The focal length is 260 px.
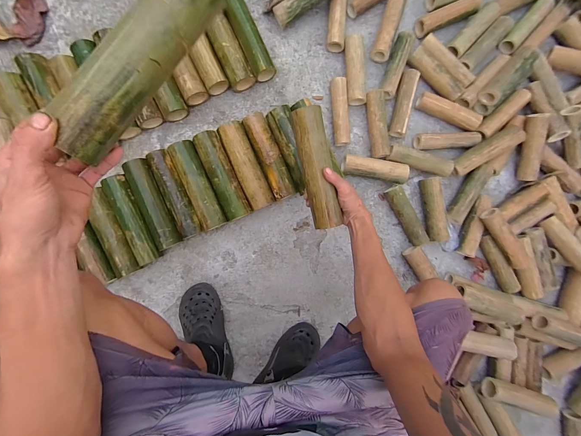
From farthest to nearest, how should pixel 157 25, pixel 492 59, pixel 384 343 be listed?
1. pixel 492 59
2. pixel 384 343
3. pixel 157 25

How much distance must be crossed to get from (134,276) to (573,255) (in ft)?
3.998

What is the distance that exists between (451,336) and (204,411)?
400 millimetres

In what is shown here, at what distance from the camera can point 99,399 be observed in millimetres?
299

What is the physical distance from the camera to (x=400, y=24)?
77.8cm

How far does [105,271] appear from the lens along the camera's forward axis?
681mm

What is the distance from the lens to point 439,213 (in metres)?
0.736

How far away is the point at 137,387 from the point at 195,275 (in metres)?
0.403

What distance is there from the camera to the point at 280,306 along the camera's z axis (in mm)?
755

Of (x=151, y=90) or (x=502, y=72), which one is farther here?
(x=502, y=72)

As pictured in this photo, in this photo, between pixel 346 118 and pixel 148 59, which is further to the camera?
pixel 346 118

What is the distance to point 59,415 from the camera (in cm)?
25.1

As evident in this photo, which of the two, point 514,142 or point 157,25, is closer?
point 157,25

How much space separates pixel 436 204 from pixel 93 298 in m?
0.782

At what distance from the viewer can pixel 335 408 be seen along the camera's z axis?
0.392 meters

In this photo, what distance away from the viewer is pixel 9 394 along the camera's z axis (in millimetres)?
237

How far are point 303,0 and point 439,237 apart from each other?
0.739 meters

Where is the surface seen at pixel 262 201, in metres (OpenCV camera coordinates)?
(-0.073, -0.044, 0.693)

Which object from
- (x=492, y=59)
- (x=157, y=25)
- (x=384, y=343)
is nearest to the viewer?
(x=157, y=25)

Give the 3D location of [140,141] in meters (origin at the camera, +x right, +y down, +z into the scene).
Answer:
(-0.413, -0.211, 0.725)

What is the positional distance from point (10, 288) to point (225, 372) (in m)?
0.521

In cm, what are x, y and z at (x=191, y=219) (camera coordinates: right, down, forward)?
(-25.9, 0.3, 69.0)

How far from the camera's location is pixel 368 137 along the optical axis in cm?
76.8
